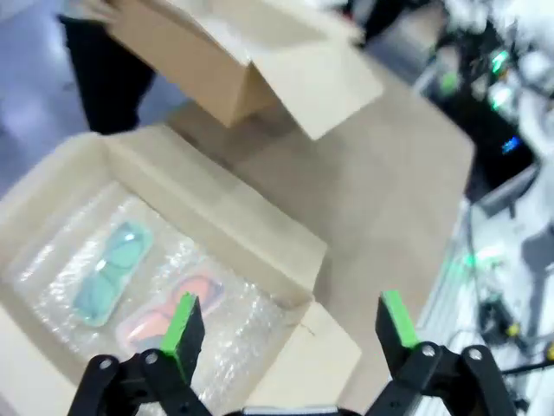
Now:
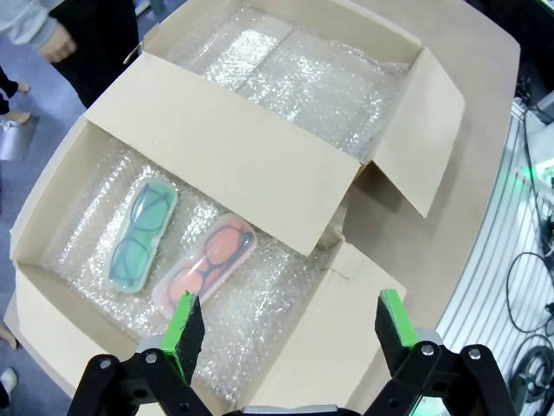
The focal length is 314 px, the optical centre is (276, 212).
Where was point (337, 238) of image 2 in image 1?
[306, 297]
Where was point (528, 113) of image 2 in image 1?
[473, 206]
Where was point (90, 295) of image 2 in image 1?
[48, 321]
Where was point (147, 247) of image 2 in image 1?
[115, 284]
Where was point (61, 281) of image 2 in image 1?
[18, 301]
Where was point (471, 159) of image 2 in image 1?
[421, 242]
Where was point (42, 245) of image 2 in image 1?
[7, 258]
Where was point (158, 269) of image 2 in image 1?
[124, 308]
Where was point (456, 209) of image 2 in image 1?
[405, 285]
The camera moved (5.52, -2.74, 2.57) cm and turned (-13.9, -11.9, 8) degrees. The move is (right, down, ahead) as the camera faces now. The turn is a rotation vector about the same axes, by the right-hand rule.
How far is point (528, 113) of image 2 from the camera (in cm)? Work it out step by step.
Same point in image 1: (473, 206)
Lens distortion: too large to triangulate
Depth by eye ≈ 67.4 cm
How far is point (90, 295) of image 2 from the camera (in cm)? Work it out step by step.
Same point in image 1: (48, 321)
Lens distortion: too large to triangulate
Depth by eye ≈ 39.7 cm
